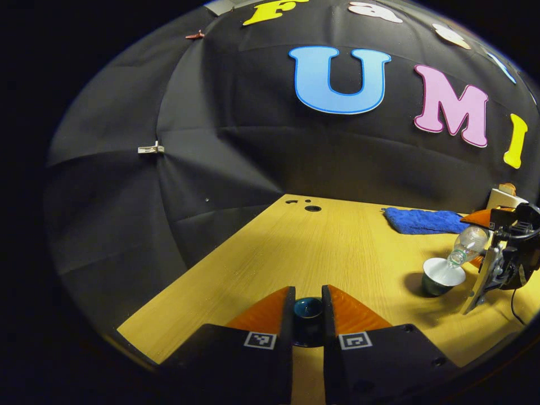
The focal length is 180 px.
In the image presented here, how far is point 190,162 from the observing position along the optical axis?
24.09 inches

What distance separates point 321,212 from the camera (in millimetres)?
548

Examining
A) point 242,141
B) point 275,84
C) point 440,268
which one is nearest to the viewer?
point 440,268

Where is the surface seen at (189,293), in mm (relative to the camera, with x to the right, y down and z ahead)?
(-130, 152, 219)

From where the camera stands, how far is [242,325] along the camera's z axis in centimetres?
8.1

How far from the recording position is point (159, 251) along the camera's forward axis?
1.797ft

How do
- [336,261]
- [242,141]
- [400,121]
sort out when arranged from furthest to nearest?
[242,141] > [400,121] > [336,261]

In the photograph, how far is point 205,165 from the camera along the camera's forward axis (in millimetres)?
645

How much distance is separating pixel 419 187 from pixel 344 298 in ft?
2.044

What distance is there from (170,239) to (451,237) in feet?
3.011

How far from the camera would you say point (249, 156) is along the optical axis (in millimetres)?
668

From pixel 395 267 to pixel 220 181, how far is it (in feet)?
2.140

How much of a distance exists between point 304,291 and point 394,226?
0.357 m

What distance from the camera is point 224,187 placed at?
69.9 centimetres

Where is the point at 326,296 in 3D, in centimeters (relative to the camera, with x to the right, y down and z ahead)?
(3.9, 8.0, 11.2)

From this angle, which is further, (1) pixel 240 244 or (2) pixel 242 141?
(2) pixel 242 141

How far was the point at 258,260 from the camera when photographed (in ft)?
1.025

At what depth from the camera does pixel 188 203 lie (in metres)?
0.640

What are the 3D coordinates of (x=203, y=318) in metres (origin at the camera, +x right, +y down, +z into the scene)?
(-0.097, 0.167, 0.175)

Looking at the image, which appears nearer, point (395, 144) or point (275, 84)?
point (395, 144)

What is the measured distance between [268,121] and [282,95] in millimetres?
117

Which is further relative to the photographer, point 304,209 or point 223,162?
point 223,162

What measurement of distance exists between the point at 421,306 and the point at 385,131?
0.554 m
